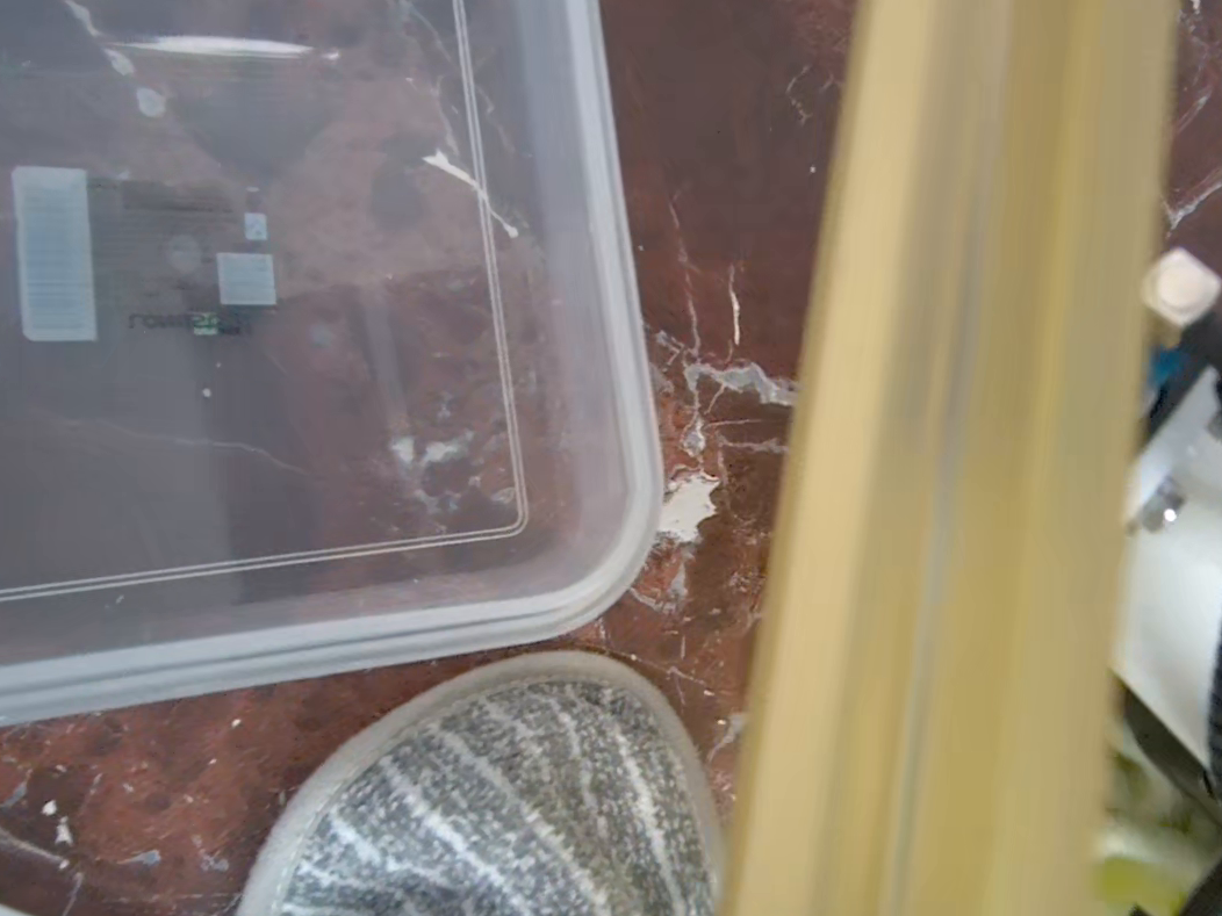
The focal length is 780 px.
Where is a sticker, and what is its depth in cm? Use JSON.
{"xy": [48, 192], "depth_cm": 16.8}
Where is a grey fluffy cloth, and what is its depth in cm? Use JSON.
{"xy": [496, 839], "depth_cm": 16.2}
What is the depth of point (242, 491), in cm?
17.7
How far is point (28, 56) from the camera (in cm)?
16.8
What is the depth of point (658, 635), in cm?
20.5
